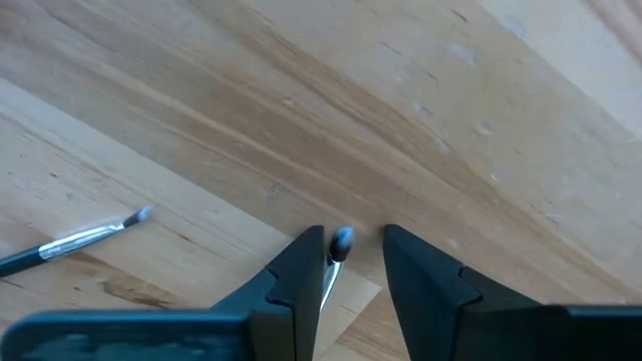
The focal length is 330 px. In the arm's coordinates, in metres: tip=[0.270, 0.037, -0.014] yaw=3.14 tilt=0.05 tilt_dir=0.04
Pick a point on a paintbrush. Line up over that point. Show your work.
Paintbrush: at (38, 255)
Where the gripper would land: (359, 235)
Gap right in the picture ≈ -0.108 m
Gap up in the picture ≈ -0.006 m
Picture right, in the arm's axes = (cos(yaw), sin(yaw)) = (cos(3.14), sin(3.14)) = (-1.000, 0.002)
Picture up, in the arm's axes = (-sin(yaw), cos(yaw)) = (-0.002, -1.000)
Move = gap right * picture right + gap up * picture up = -0.108 * (-1.000, 0.002) + (-0.006) * (-0.002, -1.000) = (0.108, 0.006) m
New position = tip + move = (0.270, 0.037) + (0.108, 0.006) = (0.378, 0.043) m
Length of the move = sqrt(0.108^2 + 0.006^2) = 0.108 m
Lined up before moving (within 0.02 m)? 0.108 >= 0.02, so no
